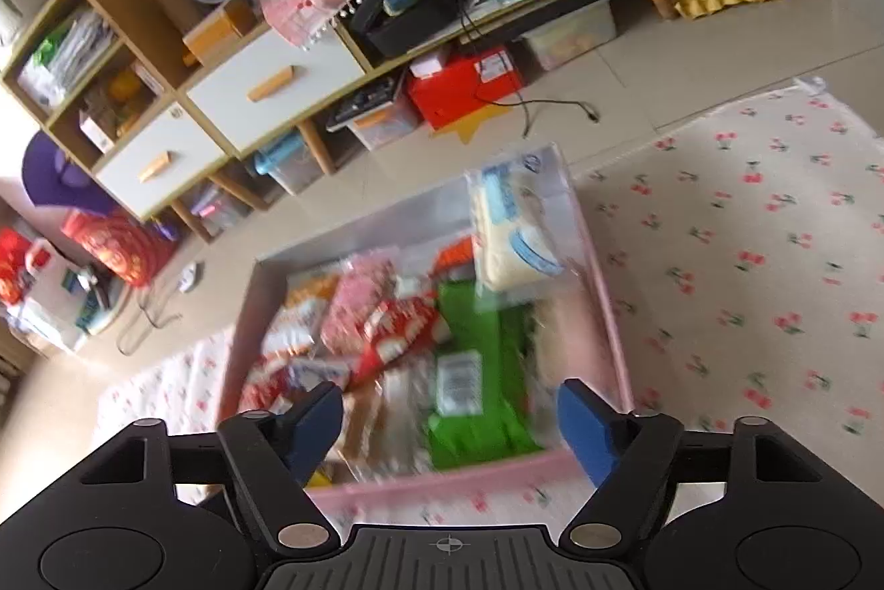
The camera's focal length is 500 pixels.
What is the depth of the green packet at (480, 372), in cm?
23.9
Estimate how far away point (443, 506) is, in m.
0.24
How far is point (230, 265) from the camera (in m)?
1.18
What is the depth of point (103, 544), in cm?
4.5
